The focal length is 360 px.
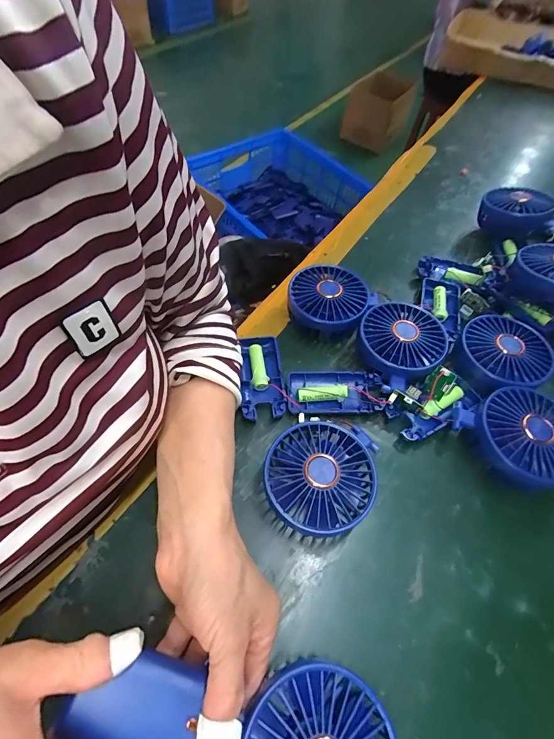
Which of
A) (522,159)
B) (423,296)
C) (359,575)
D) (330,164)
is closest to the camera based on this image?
(359,575)

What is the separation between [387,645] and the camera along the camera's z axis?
9.98 inches

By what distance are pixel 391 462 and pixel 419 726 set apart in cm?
17.6

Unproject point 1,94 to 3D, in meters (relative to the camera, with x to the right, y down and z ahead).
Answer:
(-0.092, -0.092, 0.120)

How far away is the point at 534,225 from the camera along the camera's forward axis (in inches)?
18.58

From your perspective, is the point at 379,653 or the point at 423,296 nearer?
the point at 379,653

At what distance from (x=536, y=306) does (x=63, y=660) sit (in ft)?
1.623

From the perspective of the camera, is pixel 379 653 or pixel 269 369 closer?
pixel 379 653

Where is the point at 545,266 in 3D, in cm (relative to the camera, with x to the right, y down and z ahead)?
(29.0, -11.2, 38.8)

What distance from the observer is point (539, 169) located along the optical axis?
0.621m

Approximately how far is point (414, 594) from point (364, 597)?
39mm

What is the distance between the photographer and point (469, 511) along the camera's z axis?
0.313 meters

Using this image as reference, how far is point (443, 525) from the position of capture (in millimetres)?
303

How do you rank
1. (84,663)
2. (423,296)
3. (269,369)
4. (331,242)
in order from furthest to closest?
1. (331,242)
2. (423,296)
3. (269,369)
4. (84,663)

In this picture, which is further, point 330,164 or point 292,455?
point 330,164

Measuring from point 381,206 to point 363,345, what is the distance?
28.8 cm

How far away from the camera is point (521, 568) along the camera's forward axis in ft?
0.940

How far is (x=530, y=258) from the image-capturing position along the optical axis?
391 mm

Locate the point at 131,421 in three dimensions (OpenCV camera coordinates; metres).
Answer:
(-0.088, 0.032, 0.219)

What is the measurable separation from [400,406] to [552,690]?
0.718 ft

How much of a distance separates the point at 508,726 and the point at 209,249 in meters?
0.392

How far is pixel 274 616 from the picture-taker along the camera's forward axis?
227 mm

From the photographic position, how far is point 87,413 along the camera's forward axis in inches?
7.80
